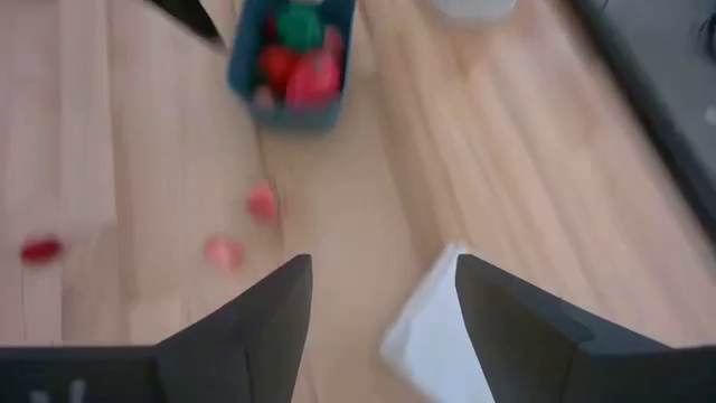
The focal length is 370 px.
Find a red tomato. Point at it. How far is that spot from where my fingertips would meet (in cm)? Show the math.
Where the fingertips would meet: pixel (390, 266), depth ≈ 10.9 cm
Red tomato: pixel (314, 83), depth ≈ 32.2 cm
Forward = object depth - fingertip depth = 32.2 - 10.9 = 21.3 cm
Right of the fingertips ≈ -4.6 cm
Down from the fingertips ≈ -12.5 cm
Straight-line distance = sqrt(forward^2 + right^2 + down^2) = sqrt(21.3^2 + (-4.6)^2 + (-12.5)^2) = 25.1 cm
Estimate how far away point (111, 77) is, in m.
0.371
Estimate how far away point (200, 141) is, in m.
0.350
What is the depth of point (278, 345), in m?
0.072
